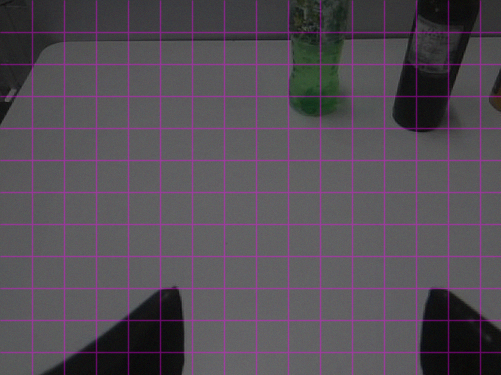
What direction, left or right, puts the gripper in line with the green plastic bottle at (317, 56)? right
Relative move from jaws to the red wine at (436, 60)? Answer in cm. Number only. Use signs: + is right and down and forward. [+13.4, -4.4, +36.5]
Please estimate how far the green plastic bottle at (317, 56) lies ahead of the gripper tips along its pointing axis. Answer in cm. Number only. 40.1
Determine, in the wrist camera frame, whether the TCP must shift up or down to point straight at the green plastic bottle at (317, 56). up
